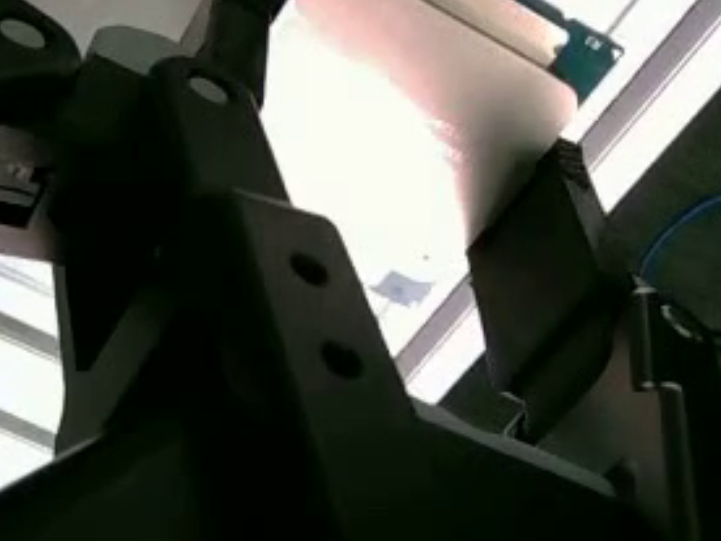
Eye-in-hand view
Let me know whether the spot at pixel (x=111, y=385) is farther from the camera than 20 cm. Return a boolean. -> False
What's the range from the camera to the spot at pixel (x=476, y=456)? (in centimeters) Digits only. -> 8.7
Let me know the depth of the spot at pixel (x=455, y=11). (in centimeters) Digits only. -> 14.4
Judge whether the spot at pixel (x=359, y=147) lies more than 6 cm away from the camera. Return a boolean. -> True
Using depth, how far is the spot at pixel (x=139, y=69) from the spot at pixel (x=359, y=147)? (in centimeters) Digits only. -> 3.7
depth from camera for the spot at pixel (x=139, y=69)
(in centimeters) Digits only. -> 11.9
which one closer to camera, the spot at pixel (x=314, y=27) or the spot at pixel (x=327, y=445)? -> spot at pixel (x=327, y=445)
Estimate the distance that separates the spot at pixel (x=455, y=11) and the spot at pixel (x=111, y=385). (in centimeters) Digits only. -> 7.5
